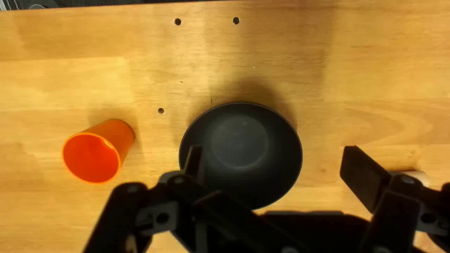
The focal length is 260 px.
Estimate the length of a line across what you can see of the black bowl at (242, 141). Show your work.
Real span ≈ 16.2 cm
Edge pixels: (190, 126), (298, 176)
Span in pixels = √((298 − 190)² + (176 − 126)²) = 119 px
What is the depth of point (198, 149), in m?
0.151
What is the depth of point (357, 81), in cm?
37.6
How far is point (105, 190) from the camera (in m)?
0.460
